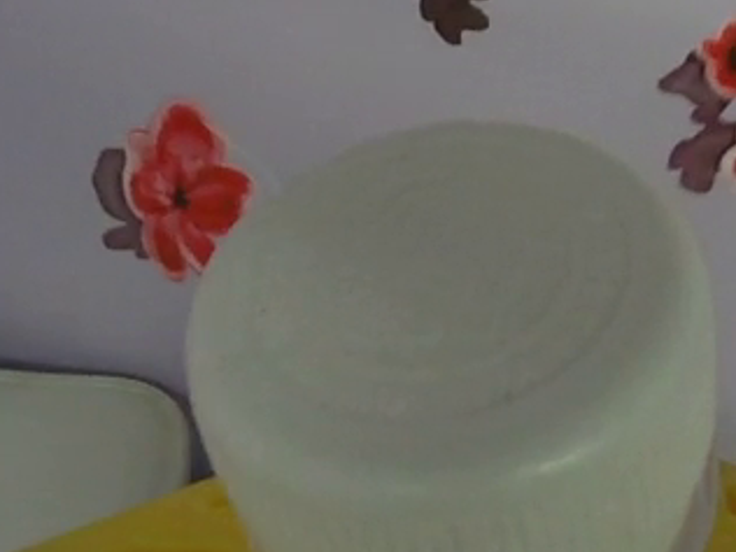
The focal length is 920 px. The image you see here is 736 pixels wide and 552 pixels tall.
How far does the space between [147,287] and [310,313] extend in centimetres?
50.4

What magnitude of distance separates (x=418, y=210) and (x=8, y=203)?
51.0 centimetres

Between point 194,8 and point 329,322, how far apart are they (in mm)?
394

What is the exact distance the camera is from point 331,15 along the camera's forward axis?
16.37 inches

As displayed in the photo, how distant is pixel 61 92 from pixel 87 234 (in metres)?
0.09

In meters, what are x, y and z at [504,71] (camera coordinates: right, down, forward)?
(0.063, -0.095, 0.413)

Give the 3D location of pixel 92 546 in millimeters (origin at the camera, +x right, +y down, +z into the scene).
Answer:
(-21, 20, 76)

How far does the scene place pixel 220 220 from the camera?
1.673ft

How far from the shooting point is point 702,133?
0.41 m

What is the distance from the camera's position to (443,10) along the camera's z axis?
401 millimetres

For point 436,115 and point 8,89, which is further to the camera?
point 8,89

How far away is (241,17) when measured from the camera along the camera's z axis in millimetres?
428

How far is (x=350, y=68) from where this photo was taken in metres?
0.43

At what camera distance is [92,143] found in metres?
0.50

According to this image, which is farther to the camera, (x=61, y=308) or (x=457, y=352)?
(x=61, y=308)

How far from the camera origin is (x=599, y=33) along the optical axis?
390 mm

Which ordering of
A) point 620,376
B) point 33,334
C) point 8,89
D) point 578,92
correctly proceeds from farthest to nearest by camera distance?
point 33,334 > point 8,89 > point 578,92 > point 620,376
